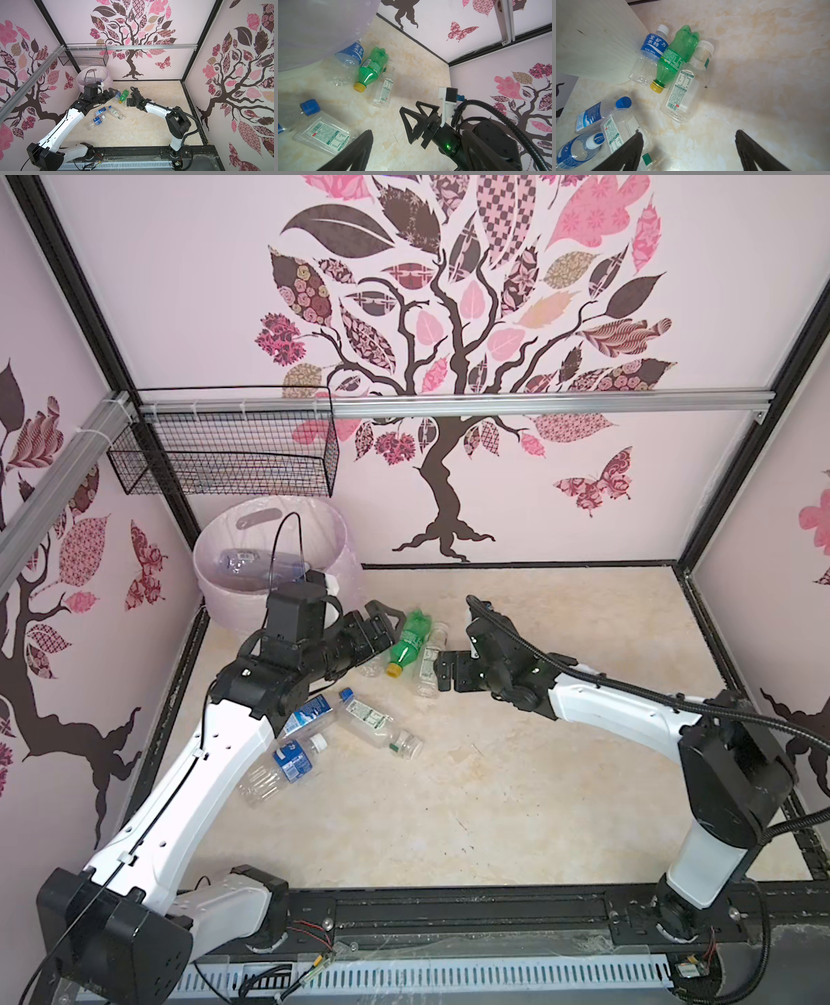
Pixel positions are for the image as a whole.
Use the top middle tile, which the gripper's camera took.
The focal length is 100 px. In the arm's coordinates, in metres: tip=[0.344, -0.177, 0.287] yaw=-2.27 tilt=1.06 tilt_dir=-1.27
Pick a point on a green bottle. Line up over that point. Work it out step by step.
Green bottle: pixel (369, 69)
Where the gripper would land: (349, 126)
Gap right in the picture ~ 0.008 m
Gap up in the picture ~ 0.152 m
Picture right, in the arm's axes = (cos(yaw), sin(yaw)) = (cos(-2.27), sin(-2.27)) = (-0.644, -0.765)
Picture up, in the arm's axes = (-sin(yaw), cos(yaw)) = (0.765, -0.644)
Move = gap right * picture right + gap up * picture up = 0.008 * (-0.644, -0.765) + 0.152 * (0.765, -0.644) = (0.111, -0.104) m
New position = tip + move = (0.344, -0.177) + (0.111, -0.104) = (0.455, -0.281) m
Length of the move = sqrt(0.111**2 + (-0.104)**2) = 0.152 m
Lined up before moving (within 0.02 m)? 0.152 >= 0.02, so no
